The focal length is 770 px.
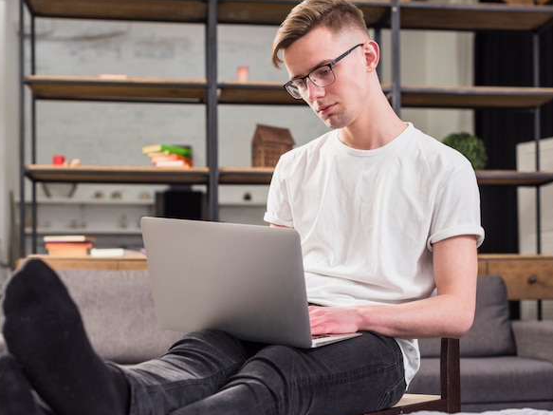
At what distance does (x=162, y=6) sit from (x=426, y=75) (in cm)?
425

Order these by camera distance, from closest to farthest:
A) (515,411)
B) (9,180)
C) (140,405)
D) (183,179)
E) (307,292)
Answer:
(140,405), (515,411), (307,292), (183,179), (9,180)

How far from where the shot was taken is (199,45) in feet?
28.4

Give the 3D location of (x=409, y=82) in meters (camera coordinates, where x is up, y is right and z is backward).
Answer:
(1.27, 1.34, -7.76)

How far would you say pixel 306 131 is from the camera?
8.72 m

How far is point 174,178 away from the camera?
3.84m

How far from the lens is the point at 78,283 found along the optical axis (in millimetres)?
3126

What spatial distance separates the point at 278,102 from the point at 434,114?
3.60 meters

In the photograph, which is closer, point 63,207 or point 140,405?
point 140,405

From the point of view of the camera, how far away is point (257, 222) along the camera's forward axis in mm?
8584

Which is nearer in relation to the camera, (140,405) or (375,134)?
(140,405)

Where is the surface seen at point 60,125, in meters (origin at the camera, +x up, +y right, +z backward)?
(0.90, -2.38, -8.43)

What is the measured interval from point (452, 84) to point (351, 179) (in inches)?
202

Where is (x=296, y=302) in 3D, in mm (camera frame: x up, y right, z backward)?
(-165, 35, -1329)

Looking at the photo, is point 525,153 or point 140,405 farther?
point 525,153

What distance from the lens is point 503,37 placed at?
18.4ft

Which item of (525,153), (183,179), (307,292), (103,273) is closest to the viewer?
(307,292)

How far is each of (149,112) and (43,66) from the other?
1.26 m

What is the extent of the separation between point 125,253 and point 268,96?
43.2 inches

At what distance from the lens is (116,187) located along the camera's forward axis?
8467mm

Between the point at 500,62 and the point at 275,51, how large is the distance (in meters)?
4.39

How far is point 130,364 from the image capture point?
3091 mm

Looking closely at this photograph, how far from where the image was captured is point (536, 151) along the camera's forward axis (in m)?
4.14
